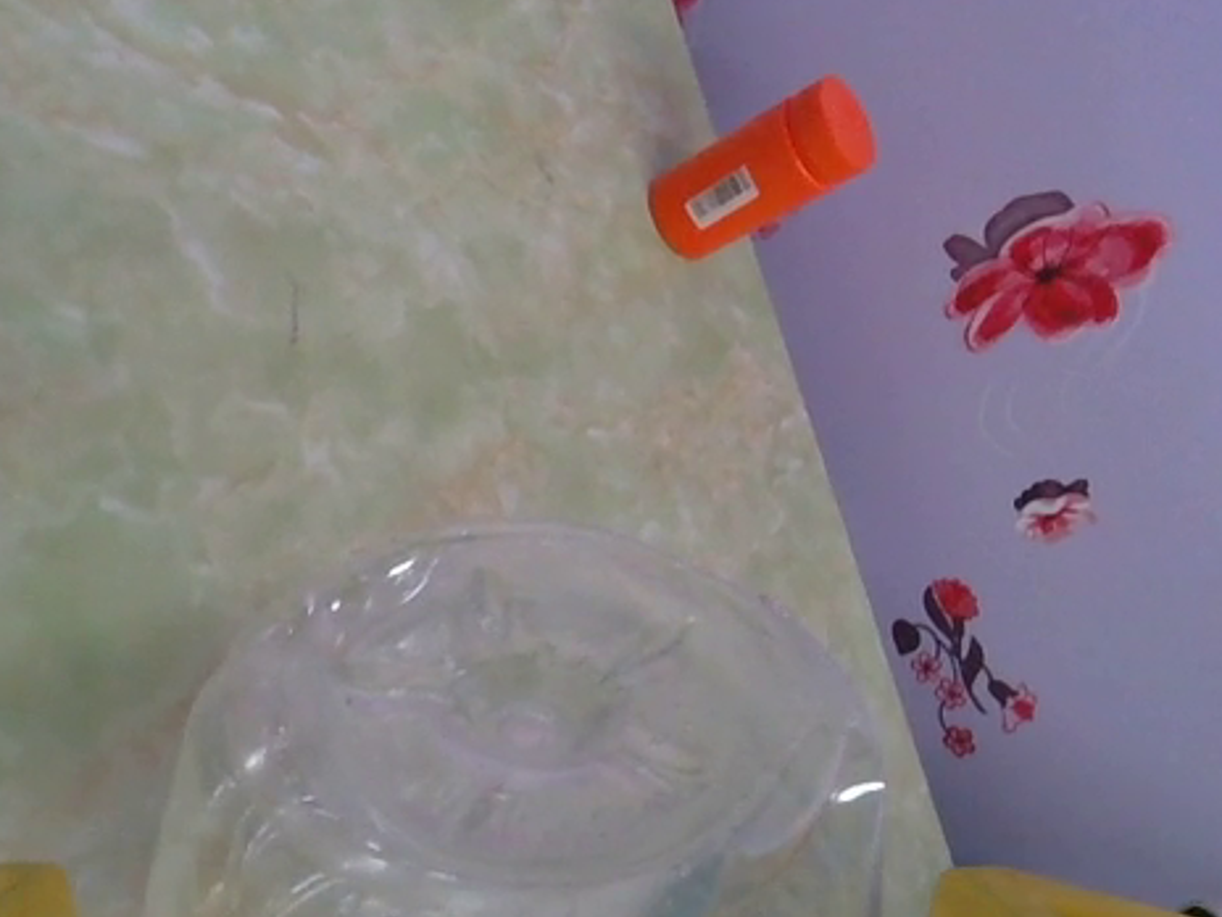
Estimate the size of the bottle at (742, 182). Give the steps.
Actual size ≈ 11.7 cm
Edge pixels: (658, 231), (864, 113)
Size in the image = √((864 − 658)² + (231 − 113)²) = 237 px
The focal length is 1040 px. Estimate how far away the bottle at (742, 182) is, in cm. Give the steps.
Depth = focal length × actual size / size in the image = 1040 × 11.7 / 237 = 51.3 cm
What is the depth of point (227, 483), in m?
0.349
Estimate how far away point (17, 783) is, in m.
0.281
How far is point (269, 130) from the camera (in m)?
0.402
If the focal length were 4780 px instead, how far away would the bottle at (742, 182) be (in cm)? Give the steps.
Depth = focal length × actual size / size in the image = 4780 × 11.7 / 237 = 236.0 cm
